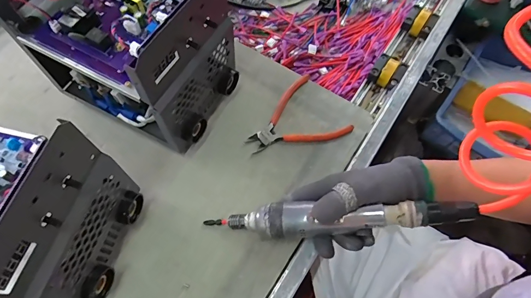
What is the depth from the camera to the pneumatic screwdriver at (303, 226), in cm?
38.2
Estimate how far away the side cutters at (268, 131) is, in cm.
48.7
